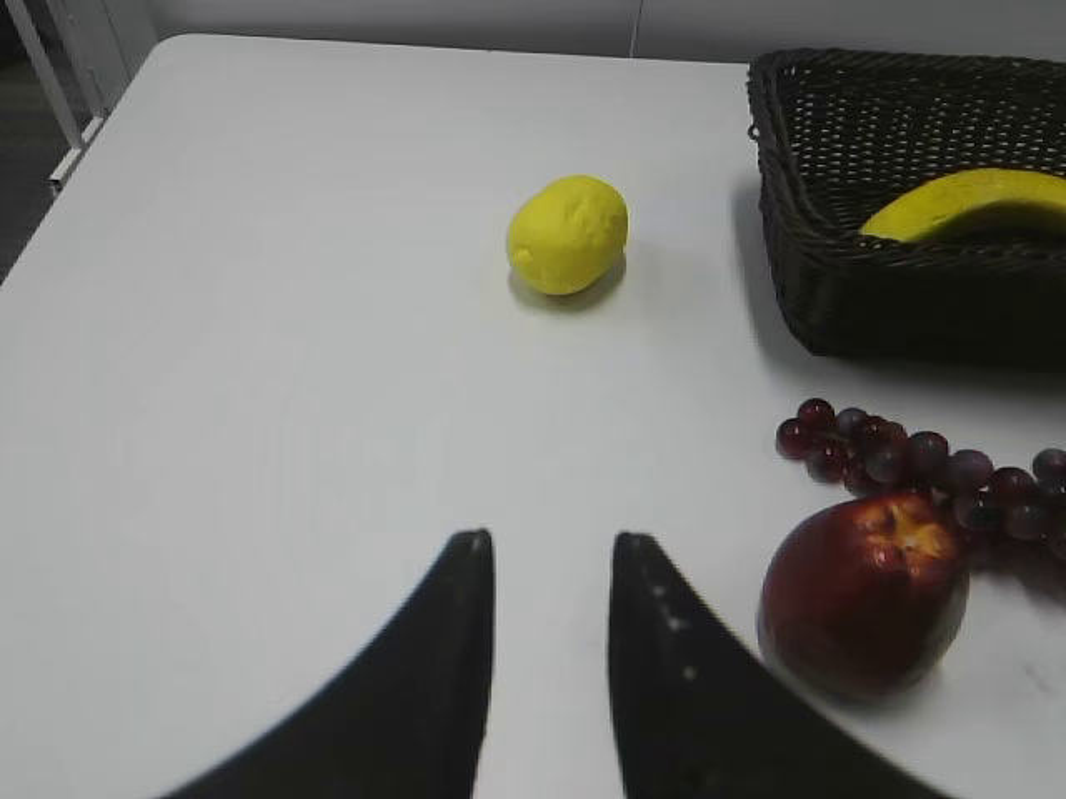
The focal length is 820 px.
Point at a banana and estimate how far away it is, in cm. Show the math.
Pixel: (971, 200)
Endpoints: (960, 171), (964, 234)
Apparent span = √((964 − 960)² + (234 − 171)²) = 63 px
Actual span ≈ 3.7 cm
Distance = focal length × actual span ÷ apparent span = 820 × 3.7 ÷ 63 = 48.2 cm
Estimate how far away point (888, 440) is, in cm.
37.4
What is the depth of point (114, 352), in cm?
43.8
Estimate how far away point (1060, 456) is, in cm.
36.4
